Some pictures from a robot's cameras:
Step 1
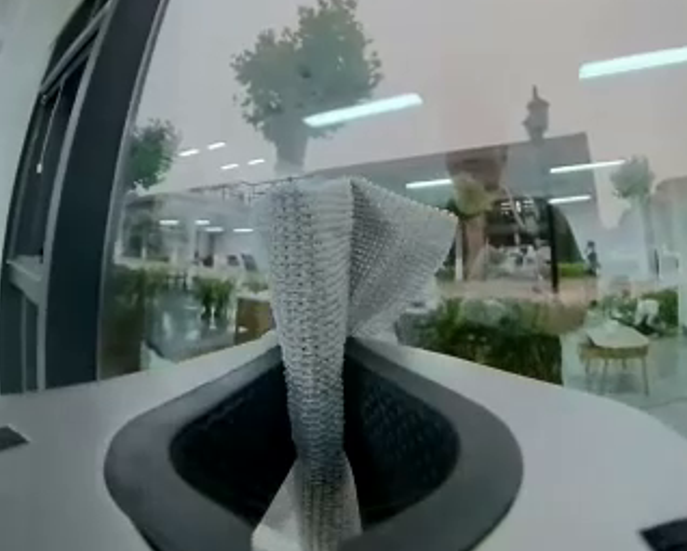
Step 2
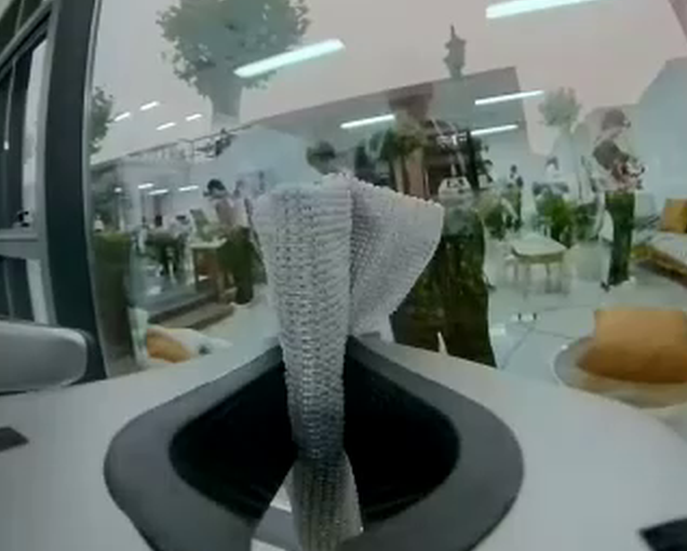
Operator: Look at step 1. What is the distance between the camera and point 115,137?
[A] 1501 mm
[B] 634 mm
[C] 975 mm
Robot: B
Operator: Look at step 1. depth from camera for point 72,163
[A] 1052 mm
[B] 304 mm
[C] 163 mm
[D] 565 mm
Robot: D
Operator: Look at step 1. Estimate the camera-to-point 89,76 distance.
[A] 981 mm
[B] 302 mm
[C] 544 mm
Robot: C
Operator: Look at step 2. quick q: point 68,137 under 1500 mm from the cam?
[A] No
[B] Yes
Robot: B
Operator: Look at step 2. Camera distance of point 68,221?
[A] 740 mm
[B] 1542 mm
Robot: A
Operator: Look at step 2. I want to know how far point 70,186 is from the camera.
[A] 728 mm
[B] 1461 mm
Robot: A
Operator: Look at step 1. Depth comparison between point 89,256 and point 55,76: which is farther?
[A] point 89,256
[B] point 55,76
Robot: B
